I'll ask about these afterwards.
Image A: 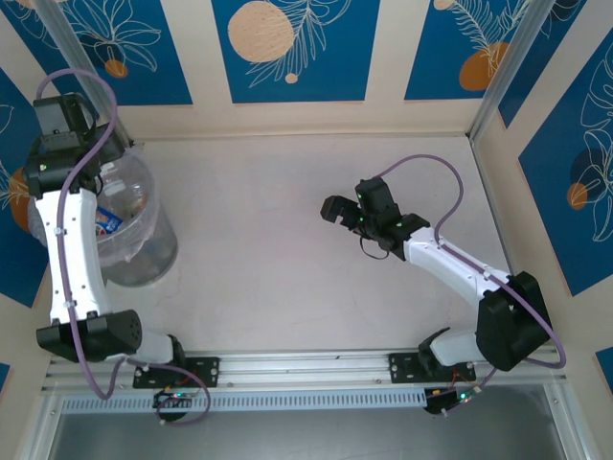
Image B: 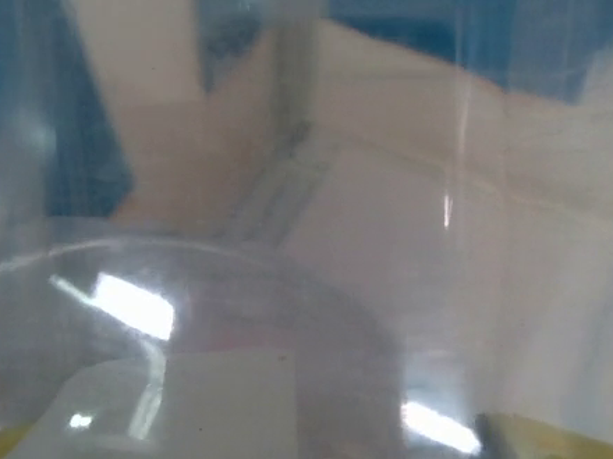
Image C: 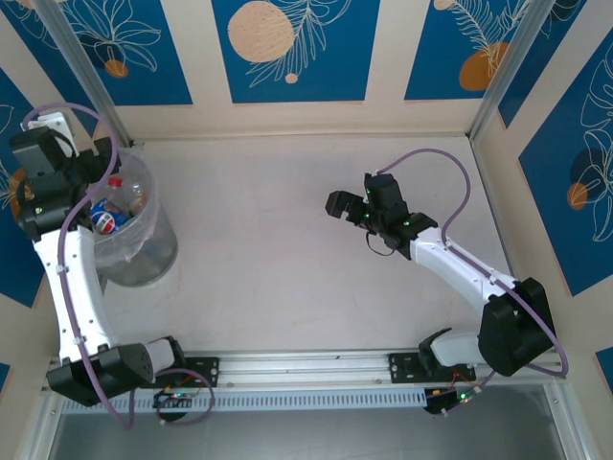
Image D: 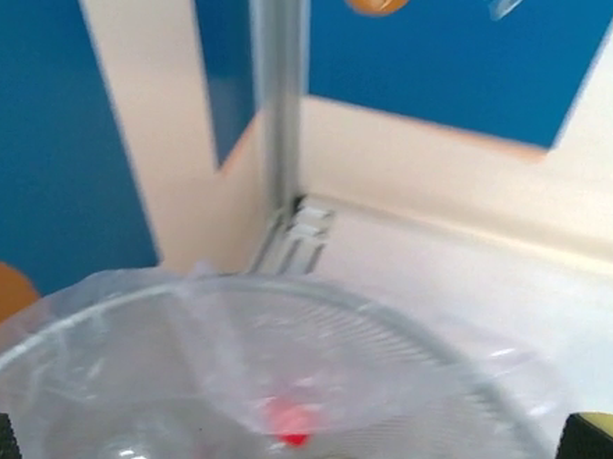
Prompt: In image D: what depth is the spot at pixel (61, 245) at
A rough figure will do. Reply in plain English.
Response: Around 31 cm.

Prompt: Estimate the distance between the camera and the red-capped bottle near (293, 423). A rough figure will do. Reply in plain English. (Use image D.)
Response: 26 cm, roughly.

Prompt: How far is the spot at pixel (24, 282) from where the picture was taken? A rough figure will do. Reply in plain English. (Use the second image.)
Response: That's 21 cm.

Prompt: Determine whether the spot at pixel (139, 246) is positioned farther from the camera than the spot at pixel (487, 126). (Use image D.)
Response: no

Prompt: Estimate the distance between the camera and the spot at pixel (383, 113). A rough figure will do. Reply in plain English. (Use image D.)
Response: About 57 cm.

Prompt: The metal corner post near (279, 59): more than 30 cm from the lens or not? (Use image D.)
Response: yes

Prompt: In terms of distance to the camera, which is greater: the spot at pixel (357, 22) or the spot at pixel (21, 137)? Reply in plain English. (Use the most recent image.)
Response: I think the spot at pixel (357, 22).

